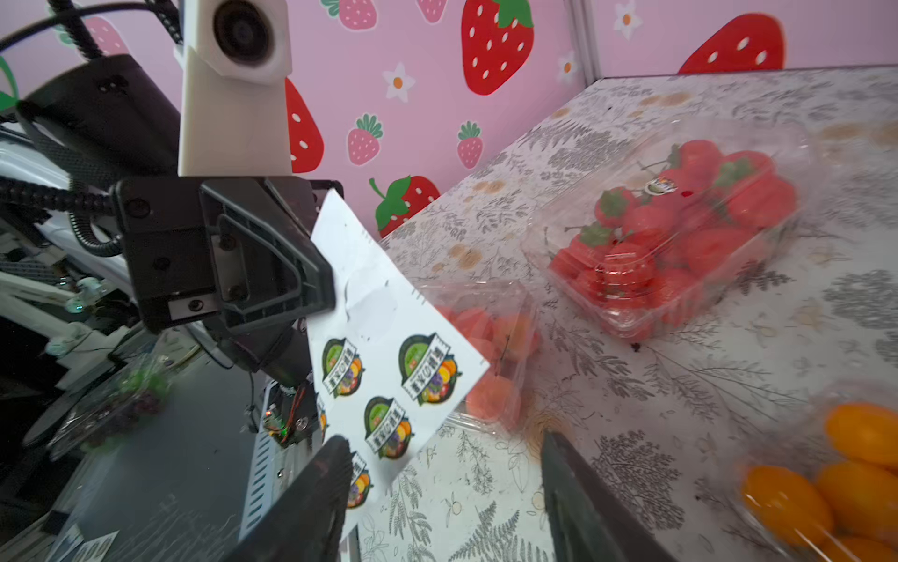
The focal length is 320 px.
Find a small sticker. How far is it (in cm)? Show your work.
Location: (341, 359)
Edge pixels: (342, 339), (344, 395)
Size in the image = √((344 - 342)² + (395 - 339)²) = 56 px
Physical size ≈ 1.8 cm
Distance = focal length · physical size / size in the image = 320 · 1.8 / 56 = 10.3 cm
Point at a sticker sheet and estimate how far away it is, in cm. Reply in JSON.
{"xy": [397, 367], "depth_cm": 9.5}
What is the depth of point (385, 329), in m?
0.096
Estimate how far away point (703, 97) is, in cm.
47.5
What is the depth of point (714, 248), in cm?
23.4
